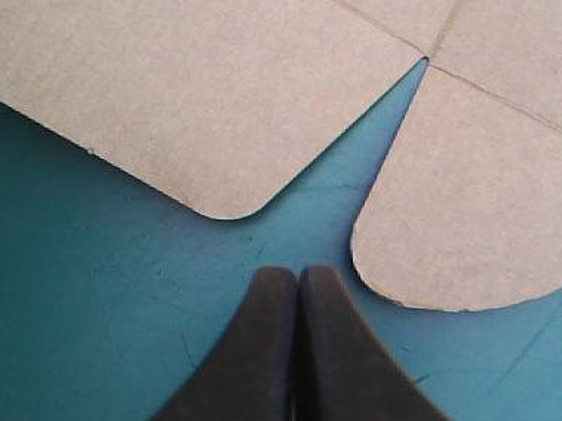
In camera coordinates, pixel (x=544, y=105) has a depth of 267 mm.
In camera coordinates, pixel (x=221, y=258) has a depth of 275 mm.
The straight-line distance between pixel (x=298, y=61) and pixel (x=544, y=105) is 92 mm.
Pixel (x=298, y=61) appears at a camera distance of 263 mm.
From where the picture was taken, pixel (x=107, y=180) is about 276 mm away.
